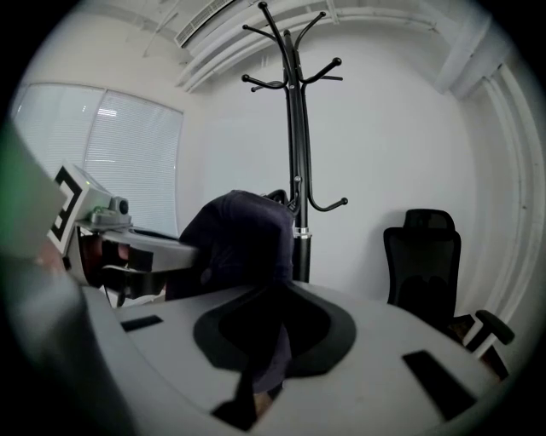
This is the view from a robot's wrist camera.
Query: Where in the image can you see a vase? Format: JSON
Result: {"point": null}
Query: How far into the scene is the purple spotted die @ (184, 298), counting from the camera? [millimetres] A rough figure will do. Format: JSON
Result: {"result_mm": null}
Query: What's the 3D distance the stand @ (298, 153) to the spot at (353, 124)? [millimetres] A rough figure will do. Format: JSON
Result: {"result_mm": 802}
